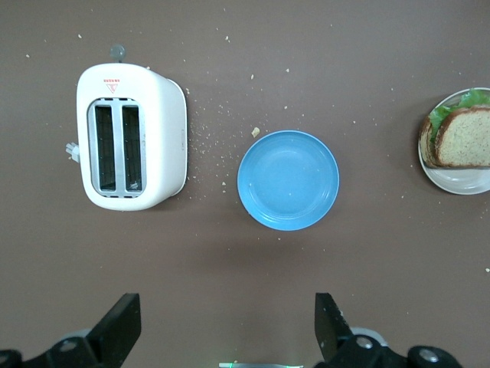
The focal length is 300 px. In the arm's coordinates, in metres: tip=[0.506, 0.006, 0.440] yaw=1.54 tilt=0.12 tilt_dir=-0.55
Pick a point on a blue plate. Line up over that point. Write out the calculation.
Blue plate: at (288, 172)
Going straight down, the gripper lands at: (255, 175)
Gap right in the image ~ 0.065 m
Gap up in the image ~ 0.006 m
Image right, in the arm's axes = (cos(yaw), sin(yaw)) = (cos(1.54), sin(1.54)) = (0.031, 1.000)
Image up, in the arm's axes = (-sin(yaw), cos(yaw)) = (-1.000, 0.031)
Move = gap right * image right + gap up * image up = 0.065 * (0.031, 1.000) + 0.006 * (-1.000, 0.031) = (-0.004, 0.065) m
Target = tip + move = (0.506, 0.006) + (-0.004, 0.065) = (0.502, 0.071) m
Length of the move = sqrt((-0.004)**2 + 0.065**2) = 0.065 m
Lined up to begin with (within 0.02 m)? 0.065 >= 0.02, so no
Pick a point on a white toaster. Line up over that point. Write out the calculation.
White toaster: at (132, 110)
Going straight down, the gripper lands at: (255, 175)
Gap right in the image ~ -0.189 m
Gap up in the image ~ 0.124 m
Image right, in the arm's axes = (cos(yaw), sin(yaw)) = (cos(1.54), sin(1.54)) = (0.031, 1.000)
Image up, in the arm's axes = (-sin(yaw), cos(yaw)) = (-1.000, 0.031)
Move = gap right * image right + gap up * image up = -0.189 * (0.031, 1.000) + 0.124 * (-1.000, 0.031) = (-0.130, -0.185) m
Target = tip + move = (0.506, 0.006) + (-0.130, -0.185) = (0.376, -0.179) m
Length of the move = sqrt((-0.130)**2 + (-0.185)**2) = 0.226 m
Lined up to begin with (within 0.02 m)? 0.226 >= 0.02, so no
